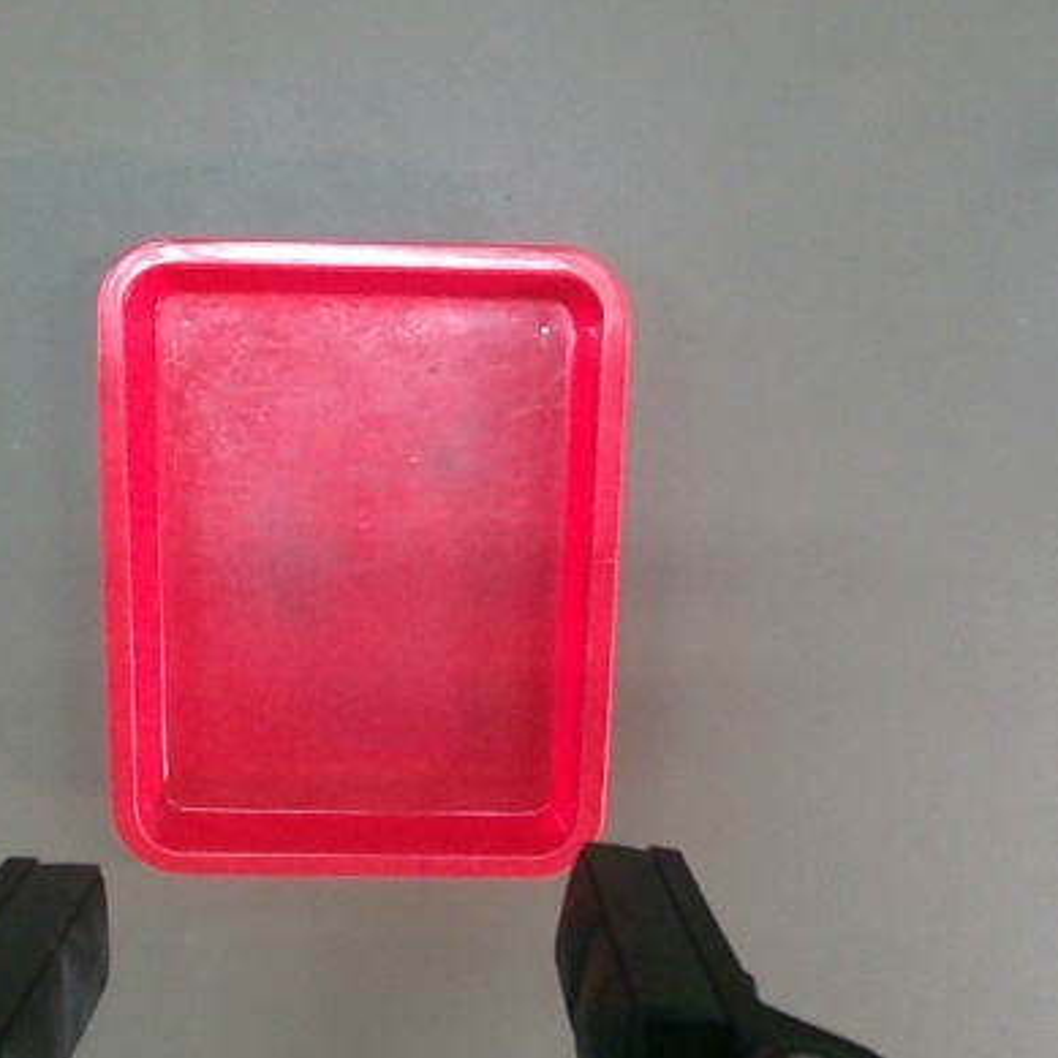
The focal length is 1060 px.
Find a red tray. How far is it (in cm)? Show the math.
Location: (363, 441)
Edge pixels: (364, 246), (364, 871)
Apparent span = 871 − 246 = 625 px
Real span ≈ 33.0 cm
Depth = focal length × real span ÷ apparent span = 1060 × 33.0 ÷ 625 = 56.0 cm
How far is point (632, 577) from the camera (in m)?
0.575
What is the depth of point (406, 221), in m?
0.542
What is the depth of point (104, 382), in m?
0.522
